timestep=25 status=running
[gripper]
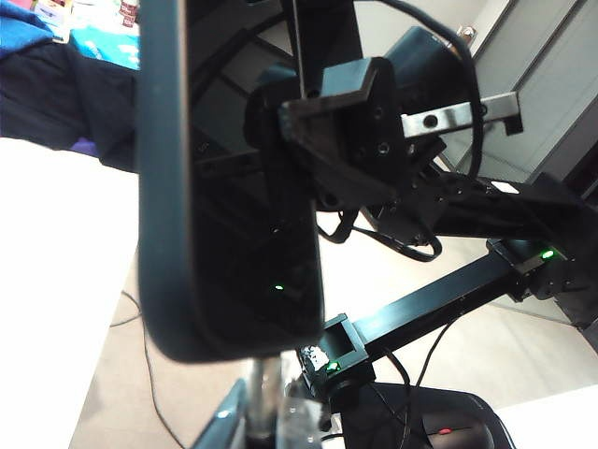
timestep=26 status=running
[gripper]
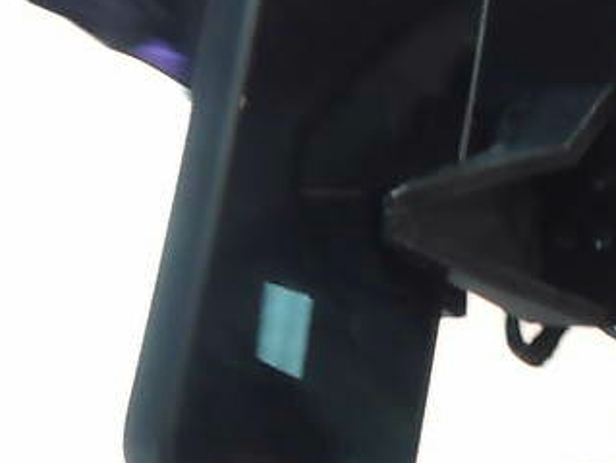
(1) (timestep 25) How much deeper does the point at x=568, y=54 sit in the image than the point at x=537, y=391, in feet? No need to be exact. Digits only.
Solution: 3
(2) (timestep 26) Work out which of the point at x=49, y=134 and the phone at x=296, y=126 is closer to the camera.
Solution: phone at x=296, y=126
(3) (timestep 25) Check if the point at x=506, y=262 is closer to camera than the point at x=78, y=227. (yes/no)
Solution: Yes.
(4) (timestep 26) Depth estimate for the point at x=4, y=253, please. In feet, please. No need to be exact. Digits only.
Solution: 2
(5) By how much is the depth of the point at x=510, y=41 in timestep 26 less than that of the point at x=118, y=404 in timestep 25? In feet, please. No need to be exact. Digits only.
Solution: 3
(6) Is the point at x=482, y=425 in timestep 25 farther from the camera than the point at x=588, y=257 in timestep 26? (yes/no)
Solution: Yes.
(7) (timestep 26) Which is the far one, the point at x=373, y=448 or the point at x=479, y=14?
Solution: point at x=479, y=14
